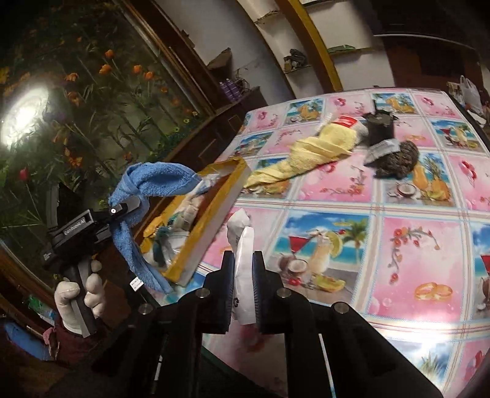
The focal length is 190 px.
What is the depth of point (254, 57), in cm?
131.8
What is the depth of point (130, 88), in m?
0.929
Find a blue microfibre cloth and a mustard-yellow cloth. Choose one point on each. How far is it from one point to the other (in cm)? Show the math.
Blue microfibre cloth: pixel (143, 180), depth ≈ 22.2 cm
Mustard-yellow cloth: pixel (336, 140), depth ≈ 28.7 cm
Difference in the image plane ≈ 30.4 cm
Depth difference = 28.7 - 22.2 = 6.5 cm
Distance = √(difference in the image plane² + depth difference²) = √(30.4² + 6.5²) = 31.1 cm
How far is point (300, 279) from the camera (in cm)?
20.6
